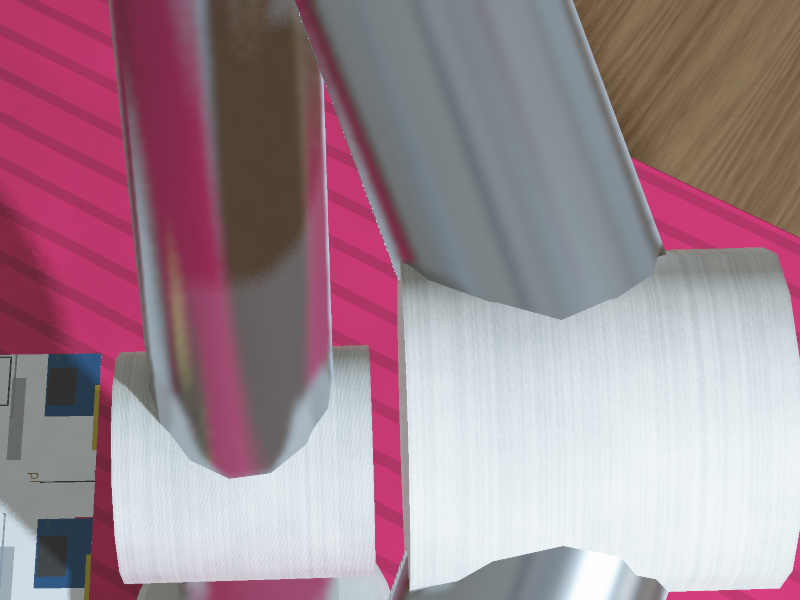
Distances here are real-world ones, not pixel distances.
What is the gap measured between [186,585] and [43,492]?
0.568 feet

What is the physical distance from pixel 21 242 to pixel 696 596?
1.223ft

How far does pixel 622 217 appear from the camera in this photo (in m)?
0.600

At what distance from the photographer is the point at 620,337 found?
58.6cm

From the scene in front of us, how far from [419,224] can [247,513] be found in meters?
0.305

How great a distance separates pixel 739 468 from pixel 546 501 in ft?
0.154

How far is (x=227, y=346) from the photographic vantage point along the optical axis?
83.3 cm

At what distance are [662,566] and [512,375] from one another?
0.063 meters

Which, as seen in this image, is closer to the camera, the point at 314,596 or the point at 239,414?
the point at 239,414

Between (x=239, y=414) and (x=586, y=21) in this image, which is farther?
(x=586, y=21)

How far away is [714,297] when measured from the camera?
1.945ft

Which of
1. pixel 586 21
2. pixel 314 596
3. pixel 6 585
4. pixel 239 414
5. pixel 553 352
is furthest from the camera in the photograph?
pixel 586 21

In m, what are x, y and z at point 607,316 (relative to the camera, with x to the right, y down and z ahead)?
(0.051, 0.004, 0.590)

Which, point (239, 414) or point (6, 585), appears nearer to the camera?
point (239, 414)

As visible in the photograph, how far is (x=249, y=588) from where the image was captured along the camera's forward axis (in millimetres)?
937

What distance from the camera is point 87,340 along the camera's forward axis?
3.814 feet

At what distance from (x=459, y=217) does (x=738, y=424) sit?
8.4 cm

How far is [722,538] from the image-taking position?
59.1 centimetres

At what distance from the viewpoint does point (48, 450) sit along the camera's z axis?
113.0 centimetres

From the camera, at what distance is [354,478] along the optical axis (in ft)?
2.884

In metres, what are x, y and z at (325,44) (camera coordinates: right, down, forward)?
(-0.019, -0.064, 0.608)

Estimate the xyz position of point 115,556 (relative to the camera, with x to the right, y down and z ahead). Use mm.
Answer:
(-130, 117, 1102)

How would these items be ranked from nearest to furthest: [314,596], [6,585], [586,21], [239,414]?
[239,414], [314,596], [6,585], [586,21]
